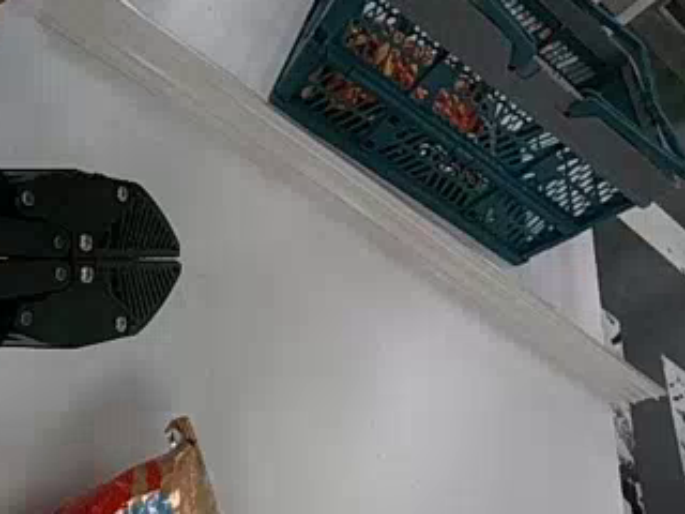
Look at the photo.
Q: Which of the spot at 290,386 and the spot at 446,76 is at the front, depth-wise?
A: the spot at 290,386
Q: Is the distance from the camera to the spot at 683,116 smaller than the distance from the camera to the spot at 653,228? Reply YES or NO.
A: NO
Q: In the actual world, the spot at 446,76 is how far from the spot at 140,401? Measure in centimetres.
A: 29.1 centimeters
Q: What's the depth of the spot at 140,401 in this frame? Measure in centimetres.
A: 22.7 centimeters
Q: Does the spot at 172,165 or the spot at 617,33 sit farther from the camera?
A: the spot at 617,33
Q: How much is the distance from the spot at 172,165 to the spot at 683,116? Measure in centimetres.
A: 618.7 centimeters
